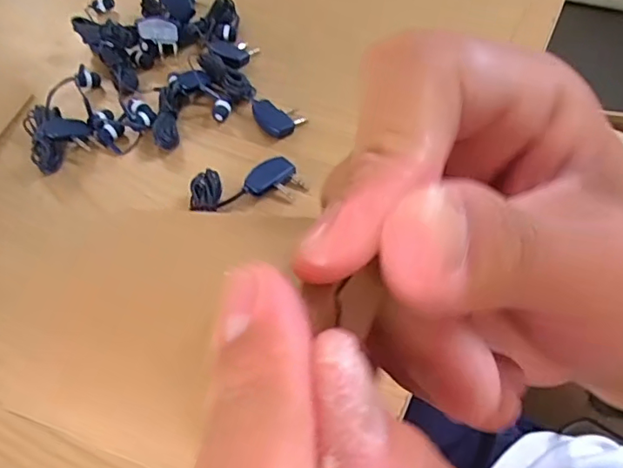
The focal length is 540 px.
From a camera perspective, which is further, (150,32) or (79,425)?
(150,32)

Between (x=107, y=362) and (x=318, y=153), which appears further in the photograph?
(x=318, y=153)

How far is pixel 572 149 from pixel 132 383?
0.244 m

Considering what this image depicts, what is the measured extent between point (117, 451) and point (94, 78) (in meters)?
0.283

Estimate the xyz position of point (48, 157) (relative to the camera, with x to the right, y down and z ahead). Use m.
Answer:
(-0.176, -0.051, 0.361)

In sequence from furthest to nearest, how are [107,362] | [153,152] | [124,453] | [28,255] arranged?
[153,152] > [28,255] > [107,362] > [124,453]

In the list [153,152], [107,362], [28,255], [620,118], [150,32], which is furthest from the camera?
[620,118]

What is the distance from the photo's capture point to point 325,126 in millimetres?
384

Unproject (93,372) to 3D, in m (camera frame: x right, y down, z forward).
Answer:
(-0.115, 0.073, 0.284)

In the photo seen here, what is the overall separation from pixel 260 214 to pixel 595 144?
237 millimetres

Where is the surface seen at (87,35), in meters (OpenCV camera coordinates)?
(-0.182, -0.161, 0.440)

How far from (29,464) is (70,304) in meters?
0.088

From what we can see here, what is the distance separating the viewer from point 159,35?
42.7cm

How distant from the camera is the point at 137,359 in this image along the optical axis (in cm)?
29.1

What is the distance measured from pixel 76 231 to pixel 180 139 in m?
0.096

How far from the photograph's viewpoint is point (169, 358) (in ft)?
0.955

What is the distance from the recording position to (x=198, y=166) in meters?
0.366

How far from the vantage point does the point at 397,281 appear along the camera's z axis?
8.2 cm

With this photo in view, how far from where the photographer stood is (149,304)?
0.311 meters

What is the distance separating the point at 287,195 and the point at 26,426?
0.190 meters

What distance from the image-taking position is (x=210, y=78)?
1.339 feet

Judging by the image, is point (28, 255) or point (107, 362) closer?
point (107, 362)

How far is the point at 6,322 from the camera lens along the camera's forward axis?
0.980ft
